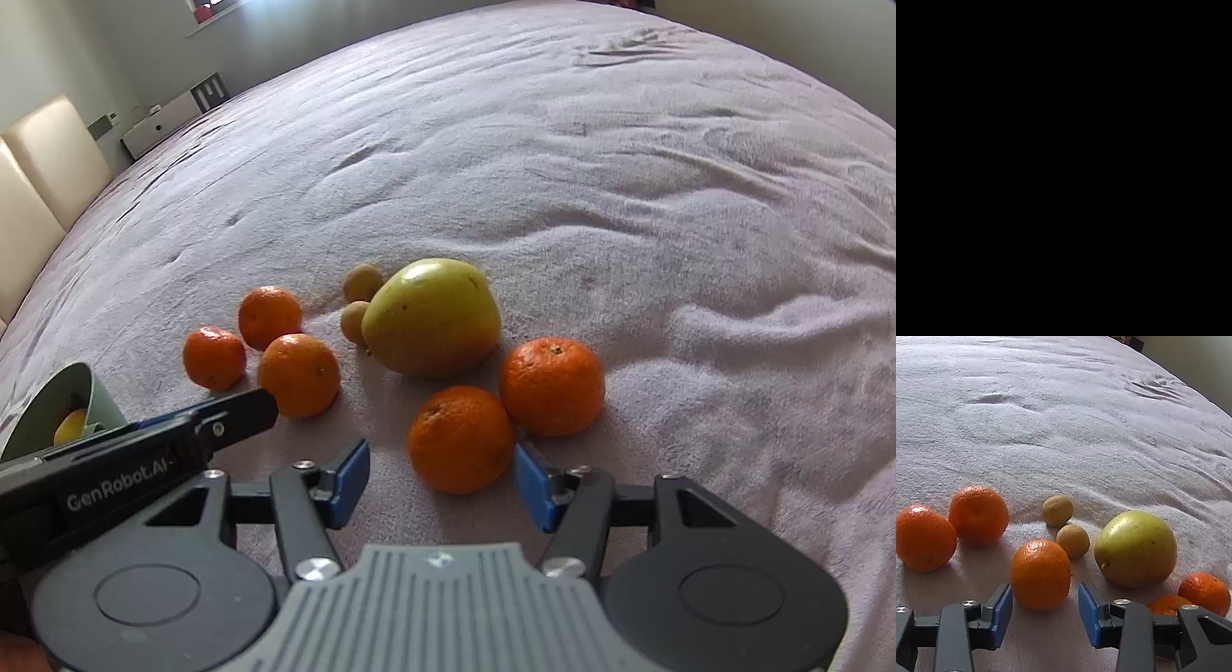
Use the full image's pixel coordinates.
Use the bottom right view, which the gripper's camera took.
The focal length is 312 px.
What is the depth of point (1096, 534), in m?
0.270
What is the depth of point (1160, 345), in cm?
189.9
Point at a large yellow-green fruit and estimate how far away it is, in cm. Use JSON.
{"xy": [1135, 548], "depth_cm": 20.9}
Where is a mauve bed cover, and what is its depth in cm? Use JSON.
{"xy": [1002, 405], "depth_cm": 41.6}
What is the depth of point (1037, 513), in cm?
27.2
